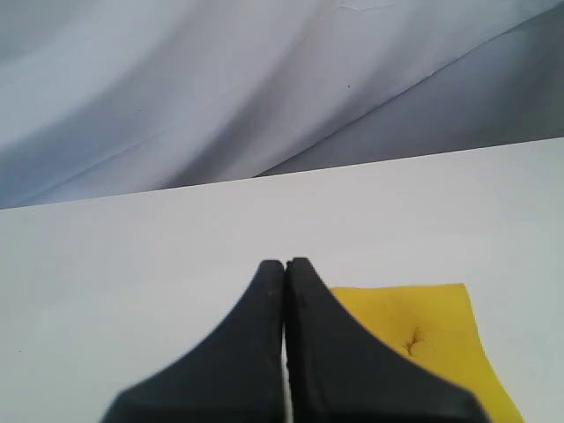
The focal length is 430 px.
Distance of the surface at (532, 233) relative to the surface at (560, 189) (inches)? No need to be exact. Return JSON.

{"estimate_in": 4}

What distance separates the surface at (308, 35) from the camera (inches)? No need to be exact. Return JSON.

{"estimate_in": 34}

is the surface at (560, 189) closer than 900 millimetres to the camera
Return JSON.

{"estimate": true}

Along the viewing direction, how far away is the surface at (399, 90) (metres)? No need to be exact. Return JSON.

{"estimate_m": 0.96}

